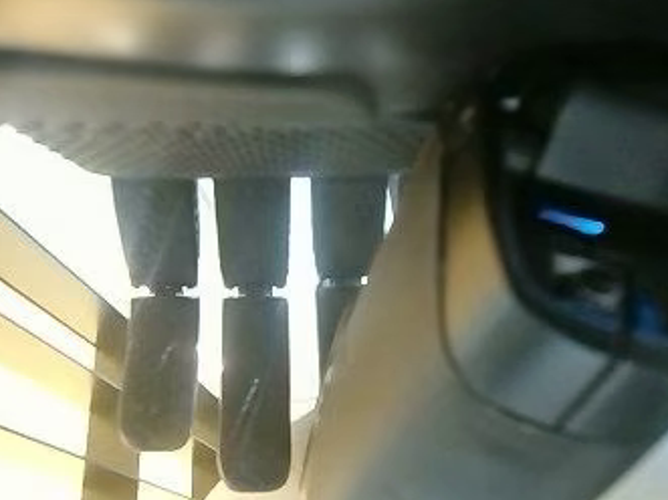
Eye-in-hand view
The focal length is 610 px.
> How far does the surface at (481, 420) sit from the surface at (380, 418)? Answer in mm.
about 16 millimetres
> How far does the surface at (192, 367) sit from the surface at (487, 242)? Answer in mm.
about 70 millimetres
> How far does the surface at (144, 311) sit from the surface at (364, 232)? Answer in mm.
about 43 millimetres
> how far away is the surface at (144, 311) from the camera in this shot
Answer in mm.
about 113 millimetres
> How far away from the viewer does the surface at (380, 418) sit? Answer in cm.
about 7.2 centimetres
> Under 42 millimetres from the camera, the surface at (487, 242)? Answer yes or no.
no
